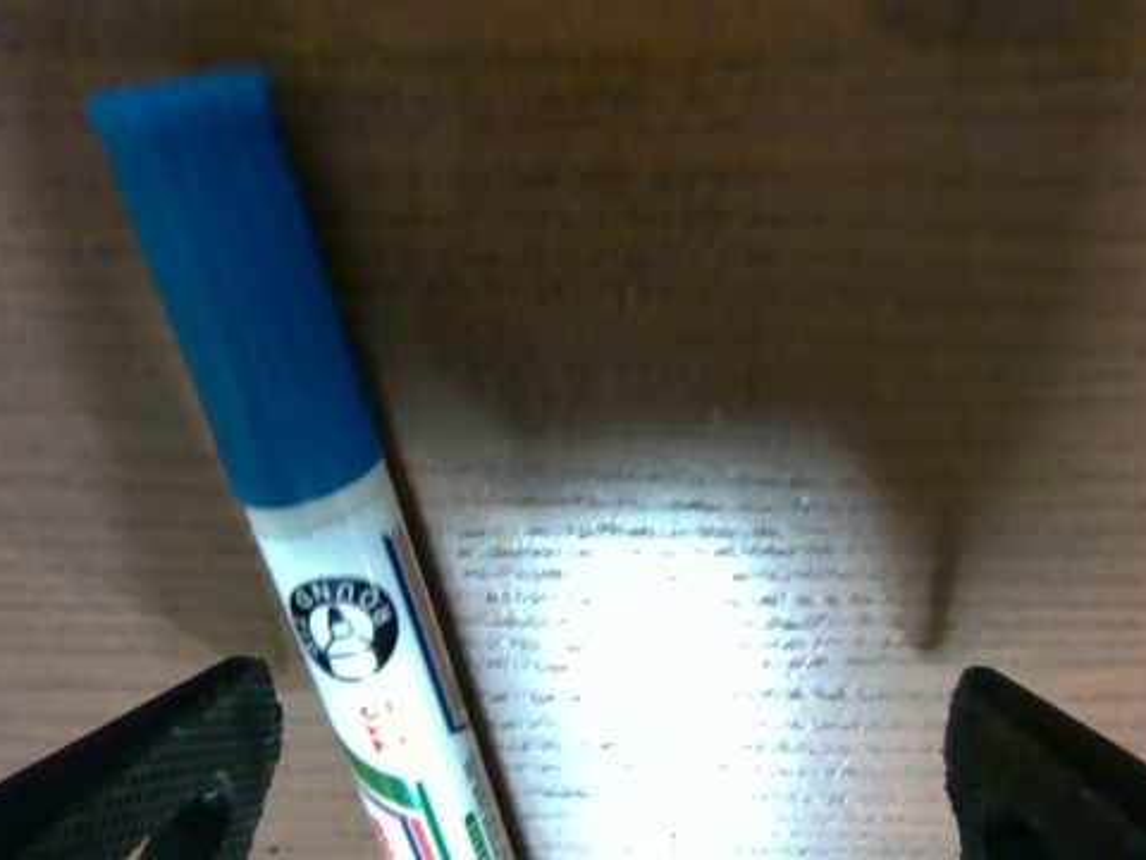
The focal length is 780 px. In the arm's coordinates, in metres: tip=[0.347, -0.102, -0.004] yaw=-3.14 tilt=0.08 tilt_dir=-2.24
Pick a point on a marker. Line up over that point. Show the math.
Marker: at (187, 132)
Where the gripper would land: (594, 657)
Error right in the picture ≈ -0.035 m
Error up in the picture ≈ 0.066 m
Picture right, in the arm's axes = (cos(yaw), sin(yaw)) = (cos(-3.14), sin(-3.14)) = (-1.000, -0.002)
Picture up, in the arm's axes = (-sin(yaw), cos(yaw)) = (0.002, -1.000)
Move = error right × picture right + error up × picture up = -0.035 × (-1.000, -0.002) + 0.066 × (0.002, -1.000) = (0.035, -0.066) m
Goal = tip + move = (0.347, -0.102) + (0.035, -0.066) = (0.382, -0.168) m
Length of the move = √(0.035² + (-0.066)²) = 0.075 m
Lined up to begin with (within 0.02 m)? 0.075 ≥ 0.02, so no
